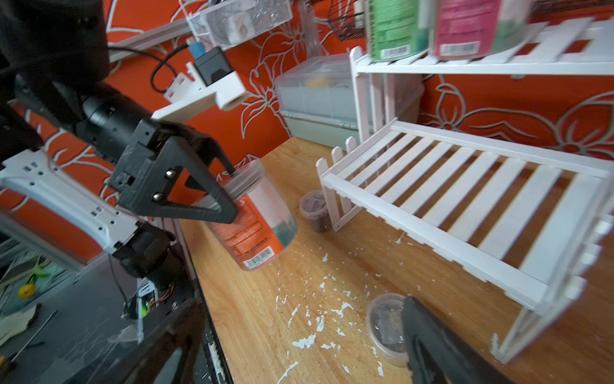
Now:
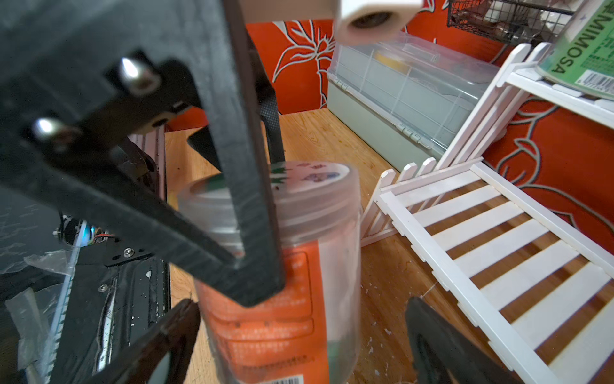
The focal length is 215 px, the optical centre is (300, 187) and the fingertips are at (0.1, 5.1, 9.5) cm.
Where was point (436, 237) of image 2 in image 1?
[367, 188]
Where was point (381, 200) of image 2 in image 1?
[325, 181]
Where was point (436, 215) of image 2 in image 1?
[368, 172]
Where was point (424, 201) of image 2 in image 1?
[359, 168]
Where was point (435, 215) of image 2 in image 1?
[367, 173]
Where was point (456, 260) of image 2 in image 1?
[382, 195]
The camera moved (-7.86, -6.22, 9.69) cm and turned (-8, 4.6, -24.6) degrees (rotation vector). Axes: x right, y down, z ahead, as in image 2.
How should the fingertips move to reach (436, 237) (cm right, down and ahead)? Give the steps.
Same point in image 1: (367, 188)
Lens distortion: small
Corrected for the turn = (367, 188) rotated by (8, -4.6, 24.6) degrees = (349, 183)
Parallax in x = 349 - 436 = -87 px
Pixels from centre = 349 - 300 = 49 px
Depth = (focal length * move right - pixels from centre * move ahead) / parallax = (215 * (-7.86) - 49 * 9.69) / (-87) = (-1689.9 - 474.81) / (-87) = -2164.71 / (-87) = 24.9 cm
Right of the camera ≈ 15.9 cm
Down from the camera ≈ 5.5 cm
From the fingertips = (right, down, depth) - fingertips = (15.9, 5.5, 24.9) - (0.1, 5.1, 9.5) = (15.8, 0.4, 15.4) cm
Between the fingers? no
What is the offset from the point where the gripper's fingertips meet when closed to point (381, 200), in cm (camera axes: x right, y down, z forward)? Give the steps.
Same point in image 1: (325, 181)
Lens distortion: small
Corrected for the turn = (325, 181) rotated by (8, -4.6, 24.6) degrees = (315, 159)
Parallax in x = 315 - 381 = -66 px
Pixels from centre = 315 - 300 = 15 px
Depth = (focal length * move right - pixels from centre * move ahead) / parallax = (215 * (-7.86) - 15 * 9.69) / (-66) = (-1689.9 - 145.35) / (-66) = -1835.25 / (-66) = 27.8 cm
Right of the camera = (x - centre x) * depth / focal length = (381 - 300) * 27.8 / 215 = 10.5 cm
Down from the camera = (y - centre y) * depth / focal length = (200 - 187) * 27.8 / 215 = 1.7 cm
From the fingertips = (right, down, depth) - fingertips = (10.5, 1.7, 27.8) - (0.1, 5.1, 9.5) = (10.4, -3.4, 18.3) cm
Between the fingers? no
